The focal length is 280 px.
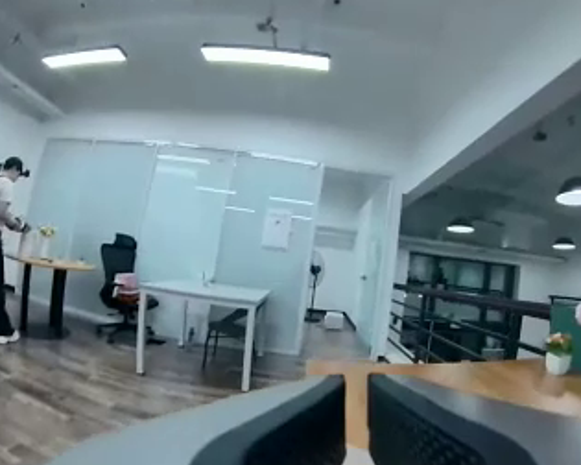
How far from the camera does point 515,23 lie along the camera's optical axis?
1209 millimetres

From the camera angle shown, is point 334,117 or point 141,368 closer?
point 141,368

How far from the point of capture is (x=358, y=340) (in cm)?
400.9

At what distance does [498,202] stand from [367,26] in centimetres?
440.0

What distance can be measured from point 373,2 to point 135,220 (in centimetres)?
374.2

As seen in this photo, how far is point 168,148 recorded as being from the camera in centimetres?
366.7

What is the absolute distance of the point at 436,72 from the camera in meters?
2.560

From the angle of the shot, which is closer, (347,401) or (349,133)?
(347,401)

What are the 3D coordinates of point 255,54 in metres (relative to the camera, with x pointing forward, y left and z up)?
(2.339, 0.375, 1.608)

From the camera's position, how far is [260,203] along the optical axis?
11.380 feet

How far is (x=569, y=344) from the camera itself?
0.595 m

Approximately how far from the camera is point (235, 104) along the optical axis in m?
3.646

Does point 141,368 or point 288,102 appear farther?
point 288,102

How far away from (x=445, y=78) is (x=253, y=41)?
7.181ft

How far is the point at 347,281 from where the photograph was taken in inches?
215.94

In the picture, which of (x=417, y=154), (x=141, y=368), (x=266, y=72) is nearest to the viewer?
(x=141, y=368)

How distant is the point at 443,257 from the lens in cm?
474.5

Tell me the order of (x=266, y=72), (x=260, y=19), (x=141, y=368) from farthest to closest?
(x=266, y=72) → (x=260, y=19) → (x=141, y=368)

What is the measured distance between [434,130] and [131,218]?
382.5 centimetres

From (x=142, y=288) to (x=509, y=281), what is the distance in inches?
227.18

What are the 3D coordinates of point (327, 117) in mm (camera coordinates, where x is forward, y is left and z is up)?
(3531, -447, 1538)

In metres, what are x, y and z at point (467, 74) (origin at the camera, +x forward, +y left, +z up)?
(1.906, -1.466, 1.414)

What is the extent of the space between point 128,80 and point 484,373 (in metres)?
5.205
